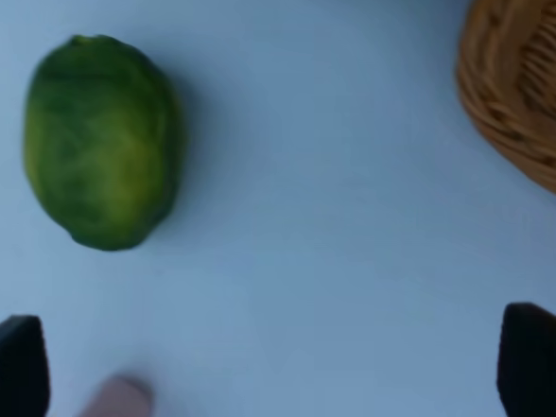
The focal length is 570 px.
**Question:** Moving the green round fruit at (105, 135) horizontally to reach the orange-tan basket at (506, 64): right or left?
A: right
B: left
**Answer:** A: right

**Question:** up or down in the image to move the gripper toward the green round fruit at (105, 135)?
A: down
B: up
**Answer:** B: up

